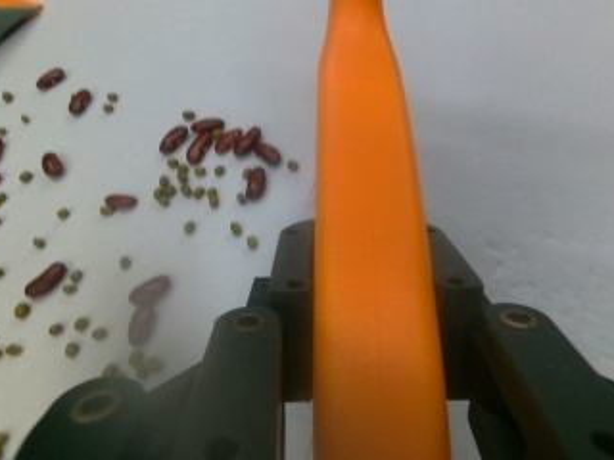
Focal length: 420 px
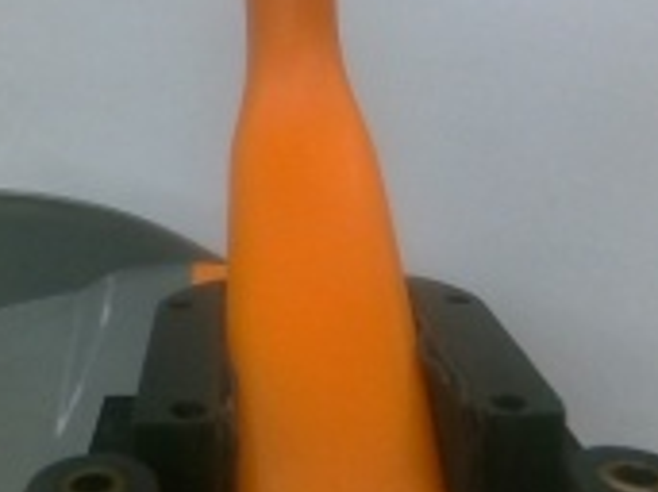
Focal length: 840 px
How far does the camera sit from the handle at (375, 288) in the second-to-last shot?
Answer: 7.1 cm
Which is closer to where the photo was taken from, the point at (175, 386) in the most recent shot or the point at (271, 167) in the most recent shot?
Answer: The point at (175, 386) in the most recent shot
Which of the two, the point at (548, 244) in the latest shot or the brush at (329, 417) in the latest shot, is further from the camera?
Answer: The point at (548, 244) in the latest shot
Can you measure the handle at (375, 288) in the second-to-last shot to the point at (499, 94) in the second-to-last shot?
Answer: 15.2 cm
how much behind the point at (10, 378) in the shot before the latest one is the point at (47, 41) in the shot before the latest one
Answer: 9.9 cm
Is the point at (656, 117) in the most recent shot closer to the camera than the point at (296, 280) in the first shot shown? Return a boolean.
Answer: False
